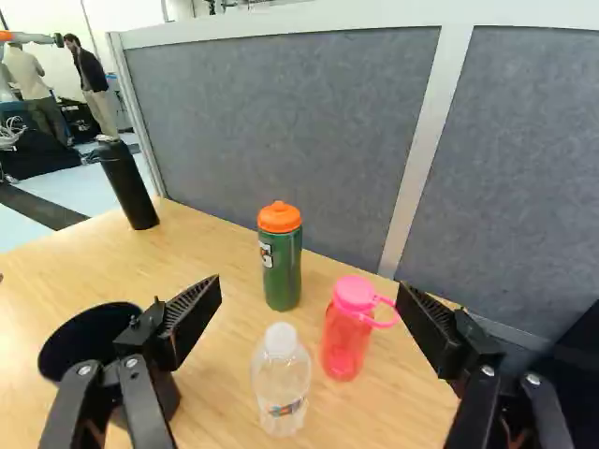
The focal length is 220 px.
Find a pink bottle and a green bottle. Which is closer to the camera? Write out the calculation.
Pink bottle: pixel (345, 340), depth ~ 29.1 cm
Green bottle: pixel (282, 267), depth ~ 37.9 cm
Depths: 29.1 < 37.9
Closer: pink bottle
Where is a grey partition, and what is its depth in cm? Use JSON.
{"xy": [282, 123], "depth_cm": 50.5}
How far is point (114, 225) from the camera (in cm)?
68.3
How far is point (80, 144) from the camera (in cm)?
443.4
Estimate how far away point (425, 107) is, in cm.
36.9
